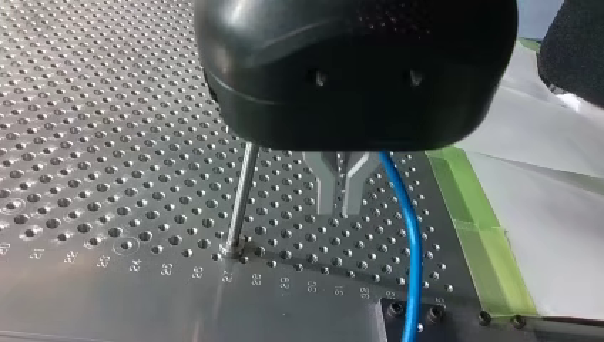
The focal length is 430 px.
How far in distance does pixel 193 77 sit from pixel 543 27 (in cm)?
77.4

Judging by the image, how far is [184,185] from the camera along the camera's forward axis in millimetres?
348

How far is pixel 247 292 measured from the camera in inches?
11.47

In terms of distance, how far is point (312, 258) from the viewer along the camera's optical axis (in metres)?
0.33

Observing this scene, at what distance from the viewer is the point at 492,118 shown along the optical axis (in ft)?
1.93

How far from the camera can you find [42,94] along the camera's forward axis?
1.264ft

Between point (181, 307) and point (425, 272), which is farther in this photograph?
point (425, 272)

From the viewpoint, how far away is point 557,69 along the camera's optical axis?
2.509ft

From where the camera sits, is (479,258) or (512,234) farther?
(512,234)

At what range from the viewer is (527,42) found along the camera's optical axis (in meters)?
0.88

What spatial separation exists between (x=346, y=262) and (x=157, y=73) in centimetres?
28.5

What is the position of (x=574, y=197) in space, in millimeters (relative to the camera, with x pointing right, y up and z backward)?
(298, -14, -483)

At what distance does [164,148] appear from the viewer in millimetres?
373

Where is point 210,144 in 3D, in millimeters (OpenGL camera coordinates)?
(-88, 36, -393)

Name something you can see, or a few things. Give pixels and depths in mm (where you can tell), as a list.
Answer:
- upright post (241, 198): 279 mm
- blue cable (413, 240)

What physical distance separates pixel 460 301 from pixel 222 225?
190 mm

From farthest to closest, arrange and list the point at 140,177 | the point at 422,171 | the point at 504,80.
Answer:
the point at 504,80 > the point at 422,171 > the point at 140,177

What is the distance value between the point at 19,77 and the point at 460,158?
445mm
